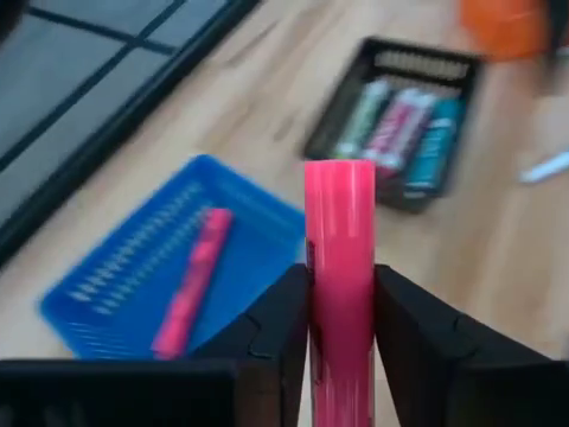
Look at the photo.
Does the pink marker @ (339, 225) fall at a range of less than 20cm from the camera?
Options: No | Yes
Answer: Yes
